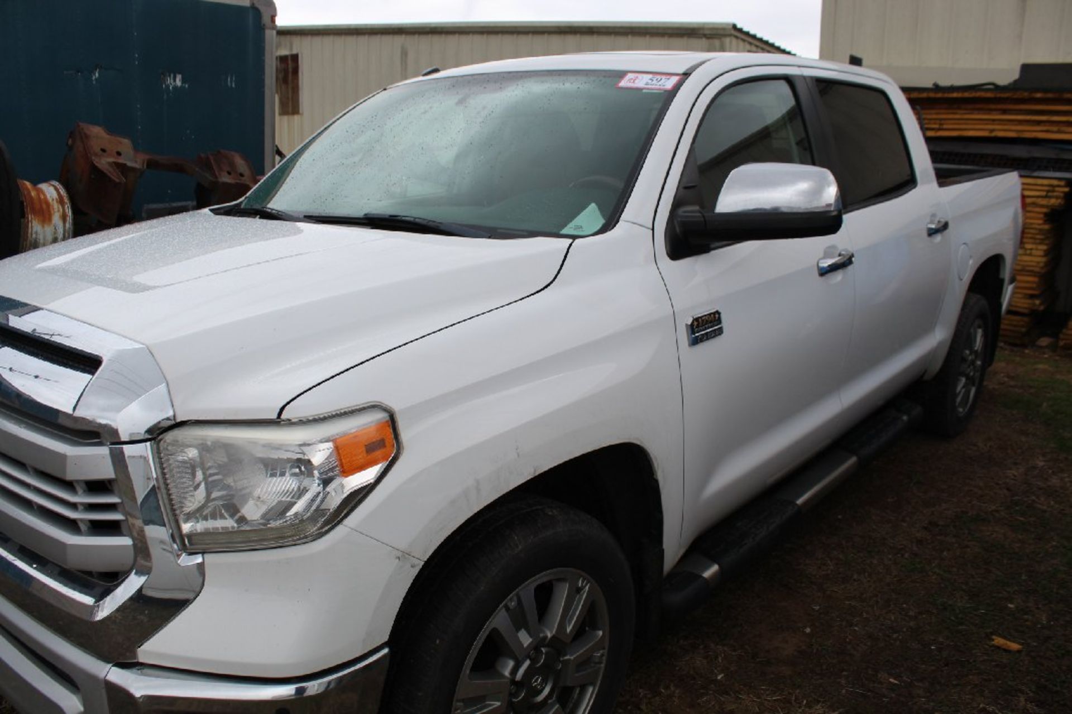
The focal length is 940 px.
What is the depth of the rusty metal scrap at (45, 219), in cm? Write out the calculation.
Opposite edges: (23, 179), (23, 251)
Physical span ≈ 37.0 cm
Span in the image = 251 - 179 = 72 px
Depth = focal length * physical span / span in the image = 940 * 37.0 / 72 = 483.1 cm
